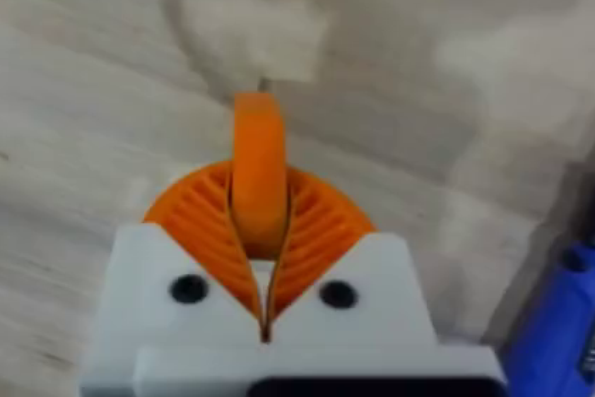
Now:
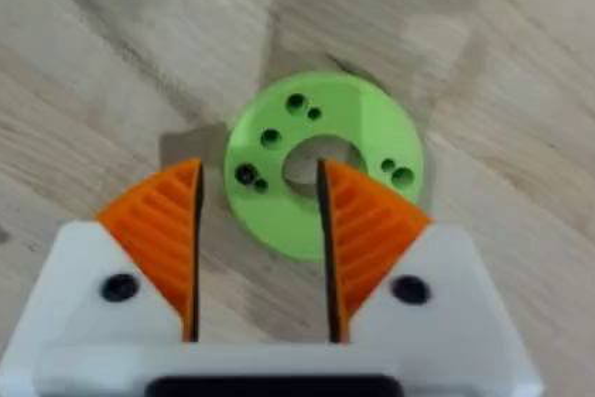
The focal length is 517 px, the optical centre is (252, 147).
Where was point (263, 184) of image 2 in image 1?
out of view
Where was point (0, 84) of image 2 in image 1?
out of view
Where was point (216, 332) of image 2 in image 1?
[30, 63]
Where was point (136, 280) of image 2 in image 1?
moved
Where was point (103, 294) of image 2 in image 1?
on the gripper
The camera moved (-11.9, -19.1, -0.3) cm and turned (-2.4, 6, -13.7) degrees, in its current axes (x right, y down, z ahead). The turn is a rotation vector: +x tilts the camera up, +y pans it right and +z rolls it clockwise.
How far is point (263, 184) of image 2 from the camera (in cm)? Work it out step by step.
In image 1: out of view, so can't triangulate
Estimated depth: about 23.5 cm
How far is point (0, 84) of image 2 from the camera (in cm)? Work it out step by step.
In image 1: out of view, so can't triangulate
Estimated depth: about 23.9 cm
